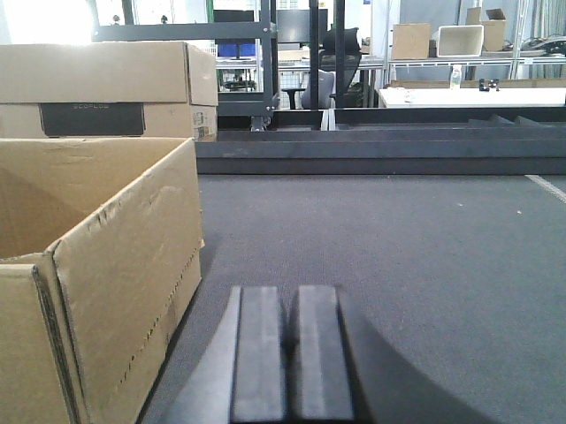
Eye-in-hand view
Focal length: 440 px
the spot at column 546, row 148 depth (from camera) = 926 mm.
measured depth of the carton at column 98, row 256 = 291 mm.
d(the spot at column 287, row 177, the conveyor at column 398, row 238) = 343 mm.
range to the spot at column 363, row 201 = 831 mm.
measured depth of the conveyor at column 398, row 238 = 686 mm.
